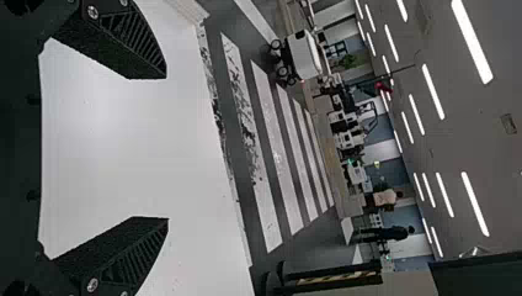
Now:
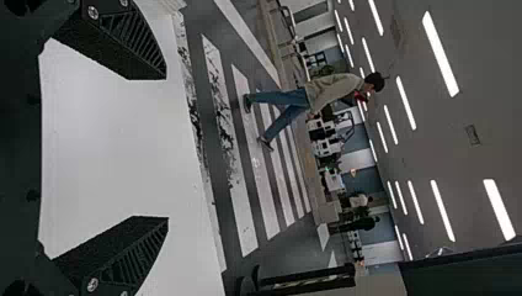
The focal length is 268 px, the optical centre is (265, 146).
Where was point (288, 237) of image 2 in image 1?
[312, 232]
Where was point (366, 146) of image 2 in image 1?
[390, 137]
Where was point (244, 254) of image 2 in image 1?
[269, 250]
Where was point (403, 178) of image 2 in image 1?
[430, 169]
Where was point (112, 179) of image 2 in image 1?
[149, 196]
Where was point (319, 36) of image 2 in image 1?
[339, 25]
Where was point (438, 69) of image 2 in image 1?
[469, 55]
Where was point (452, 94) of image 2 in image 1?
[485, 80]
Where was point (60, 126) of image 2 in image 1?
[101, 150]
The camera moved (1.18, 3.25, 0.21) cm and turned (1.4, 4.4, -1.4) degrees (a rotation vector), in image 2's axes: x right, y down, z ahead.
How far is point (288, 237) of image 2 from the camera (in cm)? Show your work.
Match in image 1: (312, 232)
Lens distortion: small
Without the rotation = (312, 232) rotated by (-1.4, -4.4, 1.4) degrees = (289, 239)
Shift in y = 239 - 237 = 2 px, too small to triangulate
Estimated depth ≈ 386.6 cm
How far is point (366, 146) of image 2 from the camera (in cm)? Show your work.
Match in image 1: (390, 137)
Lens distortion: small
Without the rotation = (390, 137) rotated by (-1.4, -4.4, 1.4) degrees = (366, 146)
Shift in x = 366 - 366 = 0 px, too small to triangulate
Estimated depth ≈ 1455.6 cm
